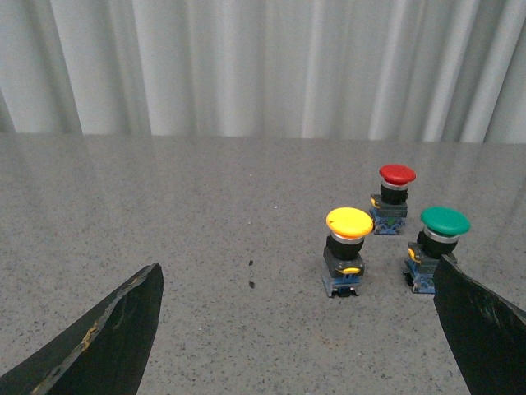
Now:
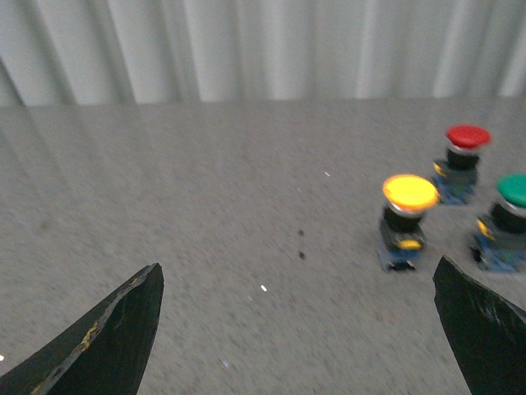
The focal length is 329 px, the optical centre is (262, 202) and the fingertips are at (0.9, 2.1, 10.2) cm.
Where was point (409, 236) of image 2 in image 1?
[351, 263]
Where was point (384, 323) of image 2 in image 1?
[330, 347]
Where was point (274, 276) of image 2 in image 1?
[225, 305]
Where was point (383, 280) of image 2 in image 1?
[328, 305]
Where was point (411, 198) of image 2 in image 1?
[351, 227]
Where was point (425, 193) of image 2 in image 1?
[363, 223]
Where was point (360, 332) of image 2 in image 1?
[308, 357]
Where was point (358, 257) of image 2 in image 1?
[305, 284]
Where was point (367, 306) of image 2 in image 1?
[314, 331]
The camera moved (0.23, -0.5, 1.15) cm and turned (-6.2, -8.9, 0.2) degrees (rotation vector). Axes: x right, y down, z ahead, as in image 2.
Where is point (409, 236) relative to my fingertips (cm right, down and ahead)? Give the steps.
In image 1: (351, 263)
Lens distortion: small
Corrected for the turn = (351, 263) rotated by (6.2, 8.9, -0.2) degrees = (407, 229)
Shift in y = 229 − 236 = -7 px, too small to triangulate
Depth by eye ≈ 25.6 cm
Right of the camera = (x − centre x) × depth / focal length = (409 − 262) × 25.6 / 329 = 11.4 cm
Down from the camera = (y − centre y) × depth / focal length = (236 − 202) × 25.6 / 329 = 2.6 cm
Offset = (right, down, depth) − fingertips = (11.4, 2.6, 25.6) − (0.9, 2.1, 10.2) = (10.5, 0.5, 15.4) cm
Between the fingers? no
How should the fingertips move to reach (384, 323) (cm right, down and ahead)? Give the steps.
In image 1: (330, 347)
Lens distortion: small
Corrected for the turn = (330, 347) rotated by (6.2, 8.9, -0.2) degrees = (382, 311)
Shift in y = 311 − 323 = -12 px
Pixels from centre = 311 − 202 = 109 px
Depth = (focal length × move down − pixels from centre × move ahead) / shift = (329 × (-0.5) − 109 × 1.15) / (-12) = (-164.5 − 125.35) / (-12) = -289.85 / (-12) = 24.2 cm
Right of the camera ≈ 9.0 cm
Down from the camera ≈ 9.0 cm
Offset = (right, down, depth) − fingertips = (9.0, 9.0, 24.2) − (0.9, 2.1, 10.2) = (8.1, 6.9, 14.0) cm
Between the fingers? no
